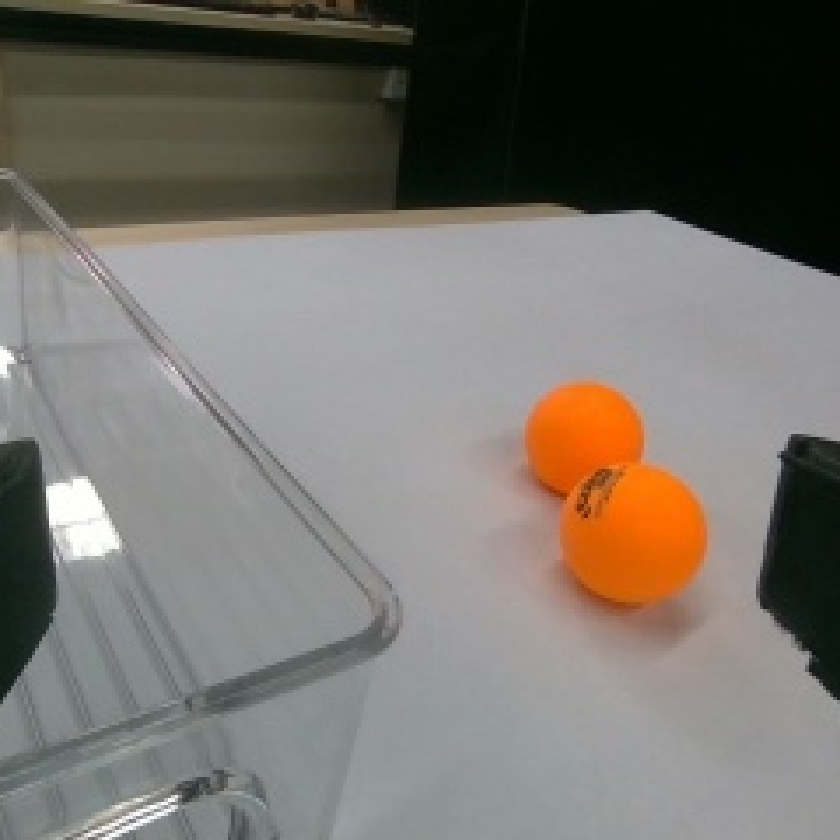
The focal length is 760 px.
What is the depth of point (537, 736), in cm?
17.7
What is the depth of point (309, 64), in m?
1.643
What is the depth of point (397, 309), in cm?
40.2
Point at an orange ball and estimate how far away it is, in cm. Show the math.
Location: (631, 516)
Endpoints: (561, 533), (705, 533)
Size in the image = 705 − 561 = 144 px
Real size ≈ 3.8 cm
Depth = focal length × real size / size in the image = 760 × 3.8 / 144 = 20.1 cm
